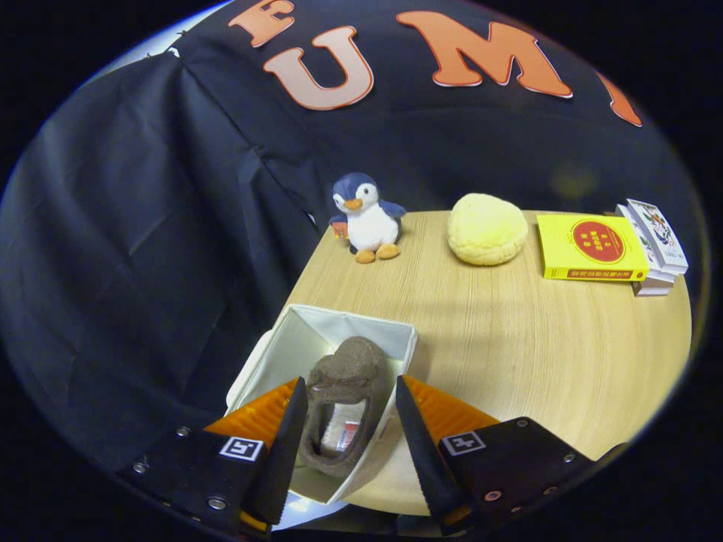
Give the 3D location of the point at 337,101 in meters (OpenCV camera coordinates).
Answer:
(-0.061, -0.557, 0.541)

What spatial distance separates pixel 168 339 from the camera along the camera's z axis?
0.54 metres

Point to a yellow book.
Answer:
[590, 248]

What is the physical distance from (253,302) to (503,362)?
86.7 cm

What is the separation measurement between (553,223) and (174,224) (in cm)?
103.5

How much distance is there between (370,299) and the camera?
525 millimetres

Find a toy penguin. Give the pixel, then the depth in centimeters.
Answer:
(367, 227), 55.2 centimeters

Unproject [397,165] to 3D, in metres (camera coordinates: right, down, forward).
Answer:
(0.108, -0.360, 0.667)

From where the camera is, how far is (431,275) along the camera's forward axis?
51.2 cm

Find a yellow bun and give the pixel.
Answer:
(487,229)

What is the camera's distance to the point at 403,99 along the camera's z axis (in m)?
0.47

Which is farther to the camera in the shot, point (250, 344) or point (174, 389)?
point (250, 344)

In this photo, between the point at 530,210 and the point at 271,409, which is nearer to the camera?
the point at 271,409

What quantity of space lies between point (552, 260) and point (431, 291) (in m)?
0.27

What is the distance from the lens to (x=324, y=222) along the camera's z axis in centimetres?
98.1

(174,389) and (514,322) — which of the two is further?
(174,389)

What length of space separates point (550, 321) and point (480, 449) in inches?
16.36

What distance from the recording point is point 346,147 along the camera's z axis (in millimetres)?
690

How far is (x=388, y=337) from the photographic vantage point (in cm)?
29.7

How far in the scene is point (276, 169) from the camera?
83.0 cm
